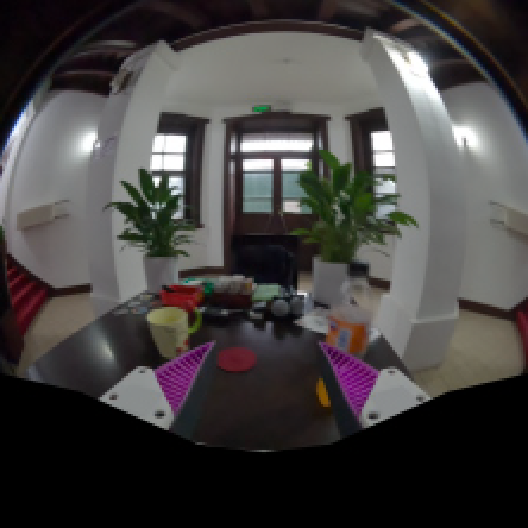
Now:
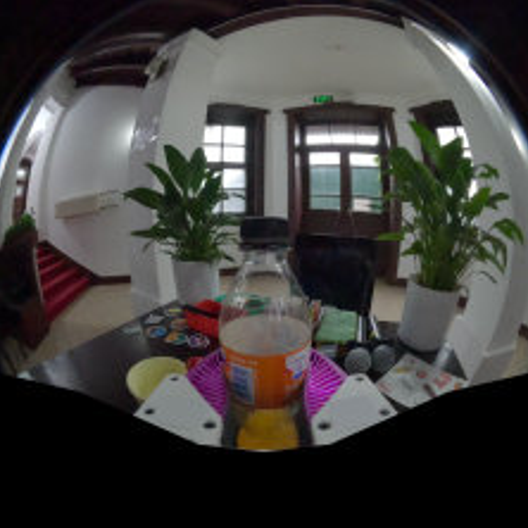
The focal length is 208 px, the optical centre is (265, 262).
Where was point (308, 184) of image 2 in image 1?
[241, 189]
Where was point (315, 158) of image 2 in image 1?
[248, 164]
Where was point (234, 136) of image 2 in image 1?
[175, 145]
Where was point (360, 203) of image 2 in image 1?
[290, 205]
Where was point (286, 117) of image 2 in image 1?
[225, 126]
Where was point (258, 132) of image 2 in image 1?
[197, 140]
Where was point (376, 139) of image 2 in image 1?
[310, 145]
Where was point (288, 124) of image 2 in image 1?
[226, 133]
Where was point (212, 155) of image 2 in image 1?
[155, 164]
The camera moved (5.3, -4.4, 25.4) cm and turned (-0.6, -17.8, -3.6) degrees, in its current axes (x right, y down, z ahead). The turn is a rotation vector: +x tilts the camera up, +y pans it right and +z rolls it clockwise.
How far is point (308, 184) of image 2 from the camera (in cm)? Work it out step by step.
In image 1: (241, 189)
Lens distortion: too large to triangulate
Depth: about 330.2 cm
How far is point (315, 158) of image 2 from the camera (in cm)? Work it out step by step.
In image 1: (248, 164)
Lens distortion: too large to triangulate
Depth: about 314.8 cm
